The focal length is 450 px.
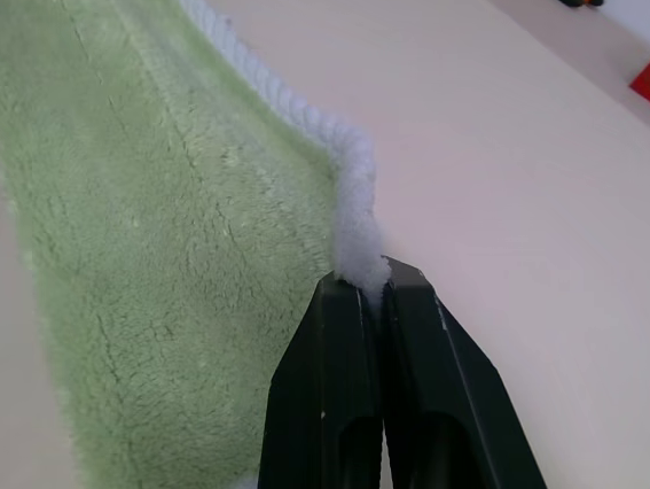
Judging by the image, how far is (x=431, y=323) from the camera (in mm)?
69

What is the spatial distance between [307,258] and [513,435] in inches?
2.48

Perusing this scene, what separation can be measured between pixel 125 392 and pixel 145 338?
0.01 meters

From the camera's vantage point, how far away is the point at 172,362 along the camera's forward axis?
101 millimetres

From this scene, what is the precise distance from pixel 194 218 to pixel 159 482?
62mm

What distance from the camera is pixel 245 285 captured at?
11.0 centimetres

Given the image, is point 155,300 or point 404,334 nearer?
point 404,334

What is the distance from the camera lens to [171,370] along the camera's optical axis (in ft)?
0.33

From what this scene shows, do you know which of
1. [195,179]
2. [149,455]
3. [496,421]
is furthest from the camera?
[195,179]

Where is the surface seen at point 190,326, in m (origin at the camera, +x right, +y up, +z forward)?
(-0.032, -0.019, 0.106)

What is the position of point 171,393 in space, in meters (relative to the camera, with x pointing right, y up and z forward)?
(-0.033, -0.032, 0.097)

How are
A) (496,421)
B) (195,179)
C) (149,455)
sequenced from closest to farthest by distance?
(496,421)
(149,455)
(195,179)

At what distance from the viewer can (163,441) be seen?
92 millimetres

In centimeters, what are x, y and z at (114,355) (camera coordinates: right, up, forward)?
(-4.8, -2.5, 10.2)

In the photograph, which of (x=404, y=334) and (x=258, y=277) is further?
(x=258, y=277)

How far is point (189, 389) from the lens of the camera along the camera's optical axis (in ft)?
0.32

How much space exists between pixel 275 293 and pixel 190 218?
0.03 meters

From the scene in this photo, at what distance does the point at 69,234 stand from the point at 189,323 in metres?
0.05

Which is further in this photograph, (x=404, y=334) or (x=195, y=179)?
(x=195, y=179)

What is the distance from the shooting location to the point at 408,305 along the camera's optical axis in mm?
71

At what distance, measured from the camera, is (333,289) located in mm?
77

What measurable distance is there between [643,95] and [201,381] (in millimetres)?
478

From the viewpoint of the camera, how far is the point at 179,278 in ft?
0.37
